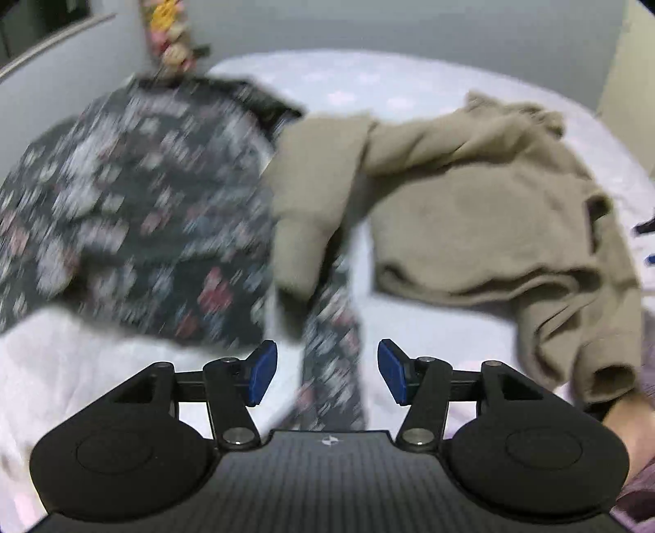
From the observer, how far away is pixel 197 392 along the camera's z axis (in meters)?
0.090

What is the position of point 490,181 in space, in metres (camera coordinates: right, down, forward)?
(0.258, -0.149, 0.414)

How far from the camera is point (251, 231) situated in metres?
0.246

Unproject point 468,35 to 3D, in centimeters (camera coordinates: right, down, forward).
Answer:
(81.6, -137.9, 119.5)

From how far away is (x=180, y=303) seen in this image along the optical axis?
7.84 inches

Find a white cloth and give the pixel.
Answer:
(61, 369)

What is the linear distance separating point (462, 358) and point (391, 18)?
1.791m

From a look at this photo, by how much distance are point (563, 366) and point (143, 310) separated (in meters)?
0.422

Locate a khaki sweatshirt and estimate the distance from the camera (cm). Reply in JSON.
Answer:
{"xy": [470, 197], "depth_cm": 41.7}

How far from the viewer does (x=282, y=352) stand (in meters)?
0.314

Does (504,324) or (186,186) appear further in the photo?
(504,324)

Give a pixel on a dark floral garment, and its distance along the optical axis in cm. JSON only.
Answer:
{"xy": [143, 204], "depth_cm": 19.4}

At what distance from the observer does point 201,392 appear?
0.297 feet

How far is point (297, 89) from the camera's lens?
2.293 ft

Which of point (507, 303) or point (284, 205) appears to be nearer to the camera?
point (284, 205)

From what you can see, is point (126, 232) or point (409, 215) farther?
point (409, 215)

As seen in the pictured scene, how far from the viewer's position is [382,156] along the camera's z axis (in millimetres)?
383

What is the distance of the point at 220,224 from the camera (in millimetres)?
230

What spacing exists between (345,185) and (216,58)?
195.5cm

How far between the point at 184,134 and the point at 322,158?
13.3 cm
